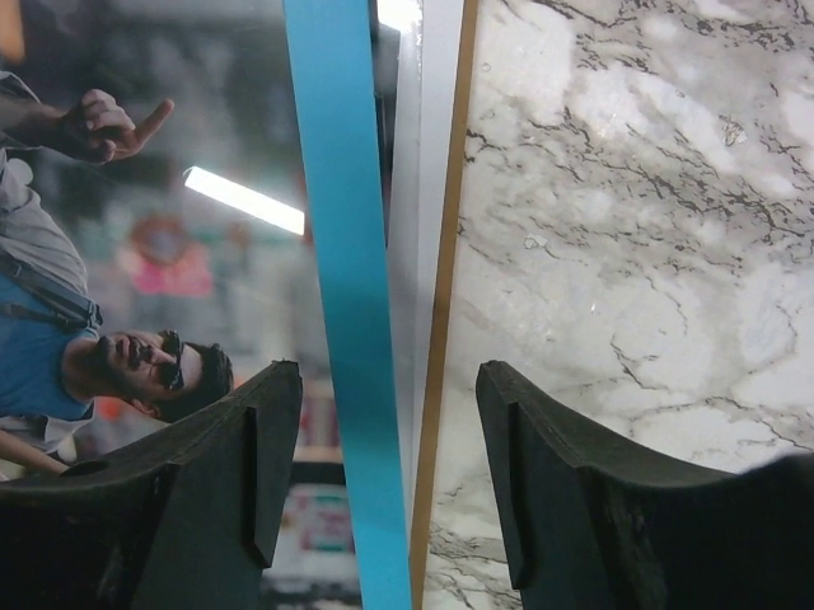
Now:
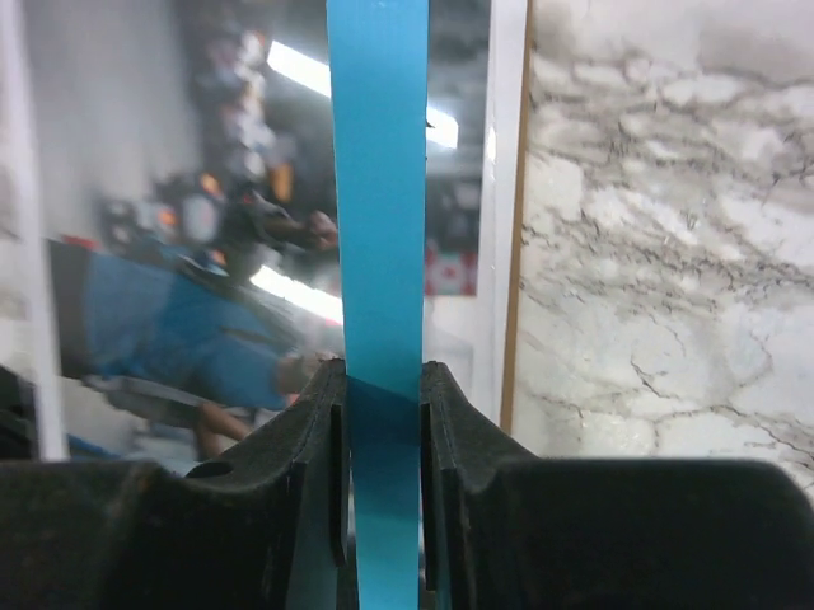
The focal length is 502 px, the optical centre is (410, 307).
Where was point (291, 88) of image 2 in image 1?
out of view
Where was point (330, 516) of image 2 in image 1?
on the gripper
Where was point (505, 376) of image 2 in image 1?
[431, 366]
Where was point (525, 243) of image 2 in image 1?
[470, 159]
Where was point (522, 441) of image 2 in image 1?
[451, 447]
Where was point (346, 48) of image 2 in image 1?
moved
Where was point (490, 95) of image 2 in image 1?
out of view
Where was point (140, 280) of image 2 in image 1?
out of view
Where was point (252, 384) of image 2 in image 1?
[26, 382]
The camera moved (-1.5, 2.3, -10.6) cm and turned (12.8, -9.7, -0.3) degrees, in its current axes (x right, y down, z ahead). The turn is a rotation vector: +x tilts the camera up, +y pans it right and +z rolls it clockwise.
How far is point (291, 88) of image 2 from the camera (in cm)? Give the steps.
In image 1: out of view, so can't triangulate
Estimated depth ≈ 26.4 cm
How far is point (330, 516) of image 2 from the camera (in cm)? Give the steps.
In image 1: it moves with the camera, so can't triangulate
Estimated depth ≈ 9.8 cm
